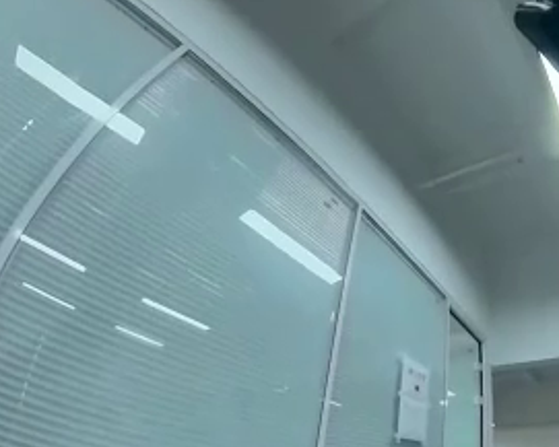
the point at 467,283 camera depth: 2.74 m
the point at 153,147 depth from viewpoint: 1.13 m
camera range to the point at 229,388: 0.93 m
